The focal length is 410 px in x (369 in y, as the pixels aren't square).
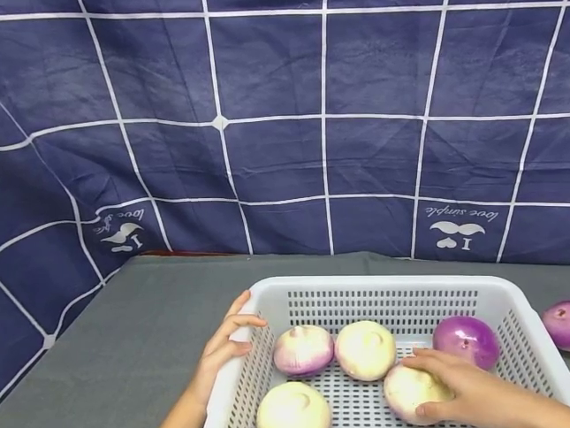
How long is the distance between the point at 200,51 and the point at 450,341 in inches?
20.62

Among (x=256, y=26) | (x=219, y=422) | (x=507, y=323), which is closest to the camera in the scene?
(x=219, y=422)

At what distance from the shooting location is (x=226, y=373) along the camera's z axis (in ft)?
1.384

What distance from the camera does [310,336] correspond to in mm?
505

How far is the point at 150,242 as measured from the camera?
786mm

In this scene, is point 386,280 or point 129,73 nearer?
point 386,280

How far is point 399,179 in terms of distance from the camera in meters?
0.644

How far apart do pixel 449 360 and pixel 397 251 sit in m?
0.347

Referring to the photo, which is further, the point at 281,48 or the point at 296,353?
the point at 281,48

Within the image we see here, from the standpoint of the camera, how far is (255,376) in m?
0.469

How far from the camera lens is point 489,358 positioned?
1.505 feet

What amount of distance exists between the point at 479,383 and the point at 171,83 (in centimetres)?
54.6

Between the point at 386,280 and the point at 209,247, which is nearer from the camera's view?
the point at 386,280

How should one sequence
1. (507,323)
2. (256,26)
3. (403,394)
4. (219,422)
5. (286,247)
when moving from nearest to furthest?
(219,422), (403,394), (507,323), (256,26), (286,247)

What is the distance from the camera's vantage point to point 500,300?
0.481 metres

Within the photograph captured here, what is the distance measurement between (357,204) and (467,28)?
339 millimetres

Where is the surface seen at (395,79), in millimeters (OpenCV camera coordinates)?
(156, -209, 555)

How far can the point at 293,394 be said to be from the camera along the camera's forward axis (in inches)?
17.05

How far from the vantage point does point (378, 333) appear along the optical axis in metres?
0.483

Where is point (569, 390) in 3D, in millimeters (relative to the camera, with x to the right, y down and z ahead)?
(271, 188, 356)

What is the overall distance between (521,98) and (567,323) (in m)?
0.338

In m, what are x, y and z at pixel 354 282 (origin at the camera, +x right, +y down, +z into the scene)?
(0.093, 0.101, 0.530)

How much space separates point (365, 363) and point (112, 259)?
502mm
